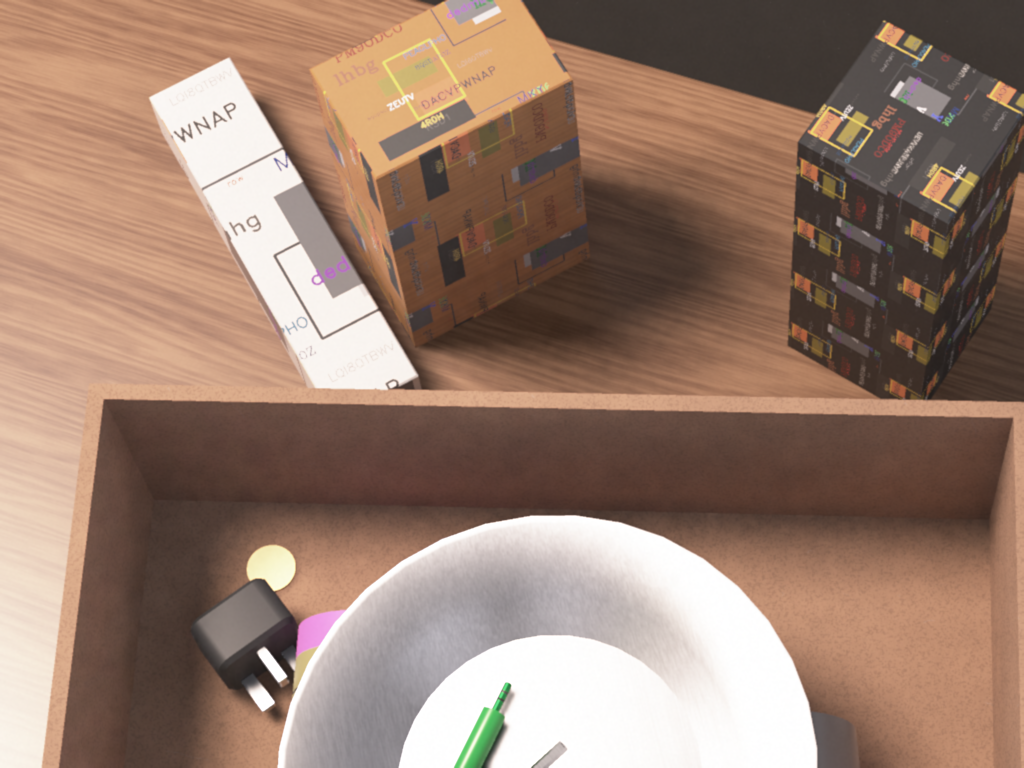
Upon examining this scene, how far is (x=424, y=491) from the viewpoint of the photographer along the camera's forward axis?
4.202 ft

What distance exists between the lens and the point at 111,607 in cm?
122.5

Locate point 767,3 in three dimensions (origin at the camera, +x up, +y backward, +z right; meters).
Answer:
(0.224, -1.652, 0.151)

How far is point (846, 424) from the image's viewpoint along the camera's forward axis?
1185mm

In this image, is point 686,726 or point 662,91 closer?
point 686,726

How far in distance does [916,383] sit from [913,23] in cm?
40.7

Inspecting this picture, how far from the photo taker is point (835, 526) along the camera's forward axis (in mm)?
1280

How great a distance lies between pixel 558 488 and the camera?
1.27 meters

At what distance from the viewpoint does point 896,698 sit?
1245 millimetres

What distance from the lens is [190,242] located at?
136.6 cm

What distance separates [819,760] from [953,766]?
0.298 ft

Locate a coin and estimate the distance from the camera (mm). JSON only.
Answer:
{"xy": [272, 566], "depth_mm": 1288}

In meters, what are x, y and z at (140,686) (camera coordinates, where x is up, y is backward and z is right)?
(-0.137, -1.271, -0.168)

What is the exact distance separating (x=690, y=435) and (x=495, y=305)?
0.17 meters

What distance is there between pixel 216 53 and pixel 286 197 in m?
0.12

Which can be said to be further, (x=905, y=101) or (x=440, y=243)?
(x=440, y=243)

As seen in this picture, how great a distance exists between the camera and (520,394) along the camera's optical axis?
3.901 feet
